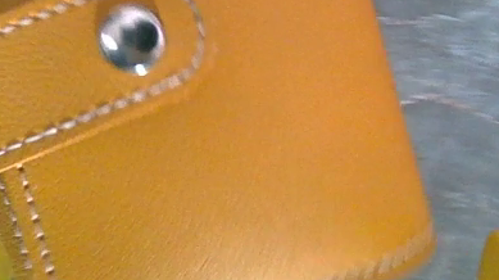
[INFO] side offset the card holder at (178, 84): Left 0.010 m
